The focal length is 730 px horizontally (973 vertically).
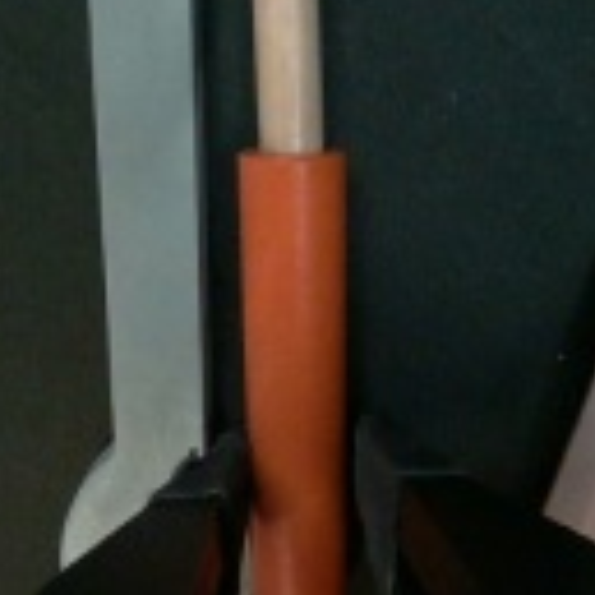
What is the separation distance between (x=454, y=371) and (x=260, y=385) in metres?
0.039

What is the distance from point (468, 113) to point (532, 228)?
0.066ft

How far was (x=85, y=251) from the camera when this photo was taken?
14.2 cm

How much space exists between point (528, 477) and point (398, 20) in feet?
0.233

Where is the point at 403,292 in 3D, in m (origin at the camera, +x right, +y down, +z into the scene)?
(0.020, 0.000, 0.142)

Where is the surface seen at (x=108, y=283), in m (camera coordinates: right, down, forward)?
(-0.037, -0.002, 0.141)

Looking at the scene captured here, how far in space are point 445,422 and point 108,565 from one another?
0.076 m

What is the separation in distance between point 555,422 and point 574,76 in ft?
0.160

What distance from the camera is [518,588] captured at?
0.274ft

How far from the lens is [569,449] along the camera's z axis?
0.140m

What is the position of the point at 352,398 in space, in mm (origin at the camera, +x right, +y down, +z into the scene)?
(11, 15, 146)

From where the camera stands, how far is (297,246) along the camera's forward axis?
0.128 meters

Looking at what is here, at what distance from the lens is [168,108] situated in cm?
13.4

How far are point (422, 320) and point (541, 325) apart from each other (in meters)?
0.023

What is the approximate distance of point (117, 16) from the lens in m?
0.132

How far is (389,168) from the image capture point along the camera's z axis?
0.138 meters

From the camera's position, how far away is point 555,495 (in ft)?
0.464

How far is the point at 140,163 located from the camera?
0.447 feet
